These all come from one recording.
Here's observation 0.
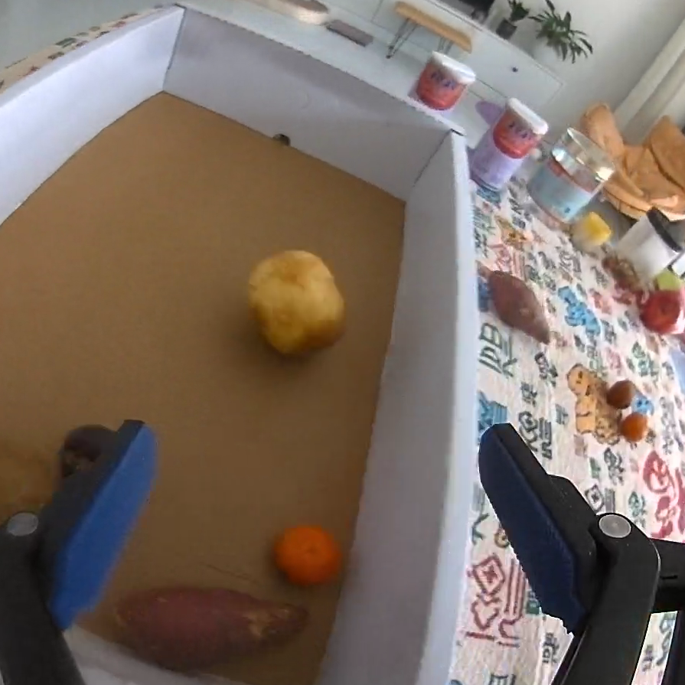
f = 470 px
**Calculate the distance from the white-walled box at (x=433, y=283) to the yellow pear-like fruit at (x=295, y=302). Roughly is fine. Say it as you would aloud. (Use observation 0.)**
Ten centimetres.

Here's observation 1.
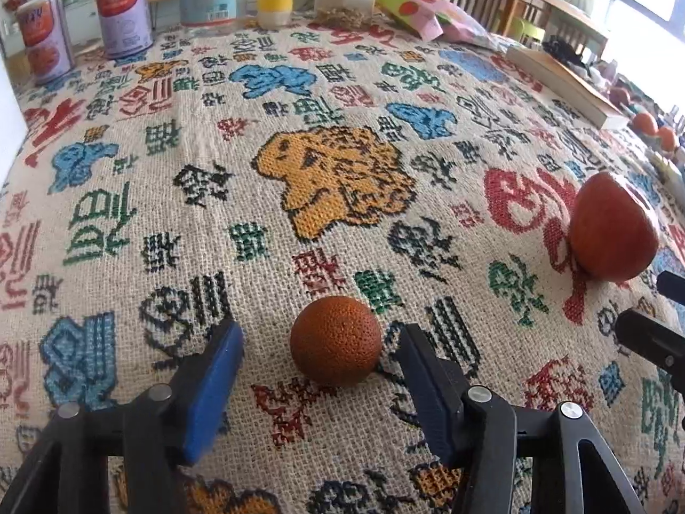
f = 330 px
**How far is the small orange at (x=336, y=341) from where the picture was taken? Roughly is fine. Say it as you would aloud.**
Ten centimetres.

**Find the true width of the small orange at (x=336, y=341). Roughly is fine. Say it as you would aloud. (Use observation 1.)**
Three centimetres.

